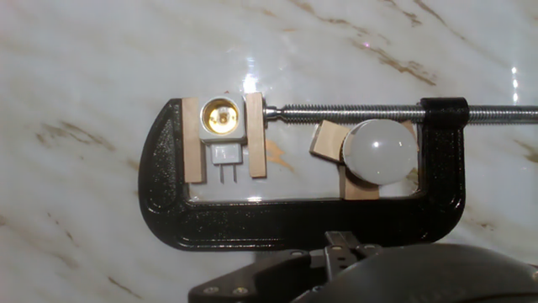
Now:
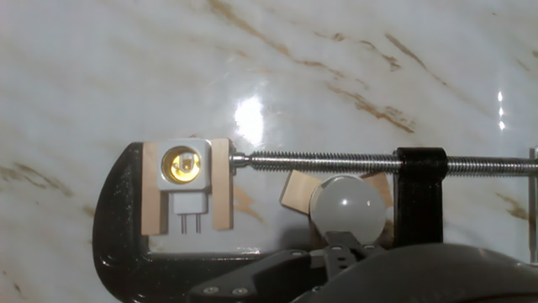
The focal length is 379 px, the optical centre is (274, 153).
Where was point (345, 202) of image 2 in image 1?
[376, 145]
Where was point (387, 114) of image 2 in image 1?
[409, 68]
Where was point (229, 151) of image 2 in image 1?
[263, 104]
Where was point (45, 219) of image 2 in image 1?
[92, 173]
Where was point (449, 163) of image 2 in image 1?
[470, 112]
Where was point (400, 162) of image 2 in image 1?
[424, 112]
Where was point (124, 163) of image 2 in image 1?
[165, 118]
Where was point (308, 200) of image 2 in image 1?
[338, 148]
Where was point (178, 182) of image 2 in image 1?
[217, 133]
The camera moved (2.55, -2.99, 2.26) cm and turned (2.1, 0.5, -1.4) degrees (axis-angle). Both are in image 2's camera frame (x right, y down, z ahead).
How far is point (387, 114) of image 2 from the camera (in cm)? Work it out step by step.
In image 1: (409, 68)
Lens distortion: small
With the camera's turn undone = (409, 68) rotated by (-2.1, -0.5, 1.4) degrees = (406, 86)
Disparity in y = 86 - 114 = -28 px
Pixels from centre = 86 - 153 = -67 px
Depth = (focal length · move down - pixels from centre · move ahead) / disparity = (379 · (-2.99) - (-67) · 2.26) / (-28) = (-1133.21 - (-151.42)) / (-28) = -981.79 / (-28) = 35.1 cm
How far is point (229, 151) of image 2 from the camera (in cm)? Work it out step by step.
In image 1: (263, 104)
Lens distortion: small
With the camera's turn undone = (263, 104) rotated by (-2.1, -0.5, 1.4) degrees = (261, 118)
Disparity in y = 118 - 151 = -33 px
Pixels from centre = 118 - 153 = -35 px
Depth = (focal length · move down - pixels from centre · move ahead) / disparity = (379 · (-2.99) - (-35) · 2.26) / (-33) = (-1133.21 - (-79.1)) / (-33) = -1054.11 / (-33) = 31.9 cm
